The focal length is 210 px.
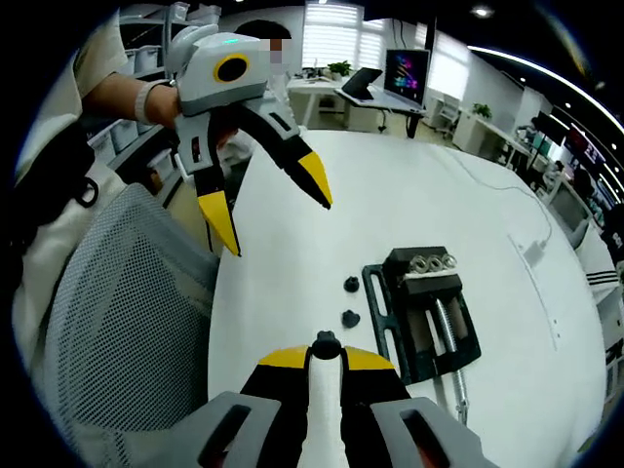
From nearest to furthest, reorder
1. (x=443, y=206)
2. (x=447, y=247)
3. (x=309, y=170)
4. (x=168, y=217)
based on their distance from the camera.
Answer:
(x=309, y=170)
(x=168, y=217)
(x=447, y=247)
(x=443, y=206)

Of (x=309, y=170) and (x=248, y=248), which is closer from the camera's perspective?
(x=309, y=170)

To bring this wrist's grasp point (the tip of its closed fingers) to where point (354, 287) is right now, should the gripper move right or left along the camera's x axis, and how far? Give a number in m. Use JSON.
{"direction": "right", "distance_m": 0.034}

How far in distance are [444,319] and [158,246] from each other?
0.320 metres

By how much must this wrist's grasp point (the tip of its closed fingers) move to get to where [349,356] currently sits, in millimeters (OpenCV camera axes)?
(10, -6, -30)

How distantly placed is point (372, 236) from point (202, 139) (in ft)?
0.818

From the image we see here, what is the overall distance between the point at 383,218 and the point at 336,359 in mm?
226

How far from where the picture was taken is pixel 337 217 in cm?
31.6

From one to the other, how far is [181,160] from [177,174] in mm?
1935

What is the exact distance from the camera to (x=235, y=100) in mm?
135

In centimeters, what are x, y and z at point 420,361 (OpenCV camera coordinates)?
(9.8, 11.1, 16.5)

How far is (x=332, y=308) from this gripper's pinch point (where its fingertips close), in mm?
99

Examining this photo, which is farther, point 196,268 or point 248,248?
point 248,248

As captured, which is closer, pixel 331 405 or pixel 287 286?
pixel 331 405

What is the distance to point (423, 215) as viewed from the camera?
0.337m

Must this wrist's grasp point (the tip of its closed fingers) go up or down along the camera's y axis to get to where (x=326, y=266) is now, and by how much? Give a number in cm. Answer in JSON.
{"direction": "up", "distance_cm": 3.9}

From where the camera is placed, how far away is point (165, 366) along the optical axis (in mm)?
146

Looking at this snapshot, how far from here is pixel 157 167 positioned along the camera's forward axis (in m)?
1.237

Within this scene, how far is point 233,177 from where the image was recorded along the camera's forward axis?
800 mm

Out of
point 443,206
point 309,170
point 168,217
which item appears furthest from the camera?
point 443,206

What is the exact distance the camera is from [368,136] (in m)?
0.563

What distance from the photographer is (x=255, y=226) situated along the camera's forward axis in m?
0.294

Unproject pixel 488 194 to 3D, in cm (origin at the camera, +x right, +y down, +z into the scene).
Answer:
(48.4, -15.7, 43.9)

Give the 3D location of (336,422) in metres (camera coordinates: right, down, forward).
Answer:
(0.014, 0.167, 0.146)

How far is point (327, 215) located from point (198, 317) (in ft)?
0.775

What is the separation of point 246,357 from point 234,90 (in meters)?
0.249

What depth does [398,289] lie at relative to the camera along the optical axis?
0.215m
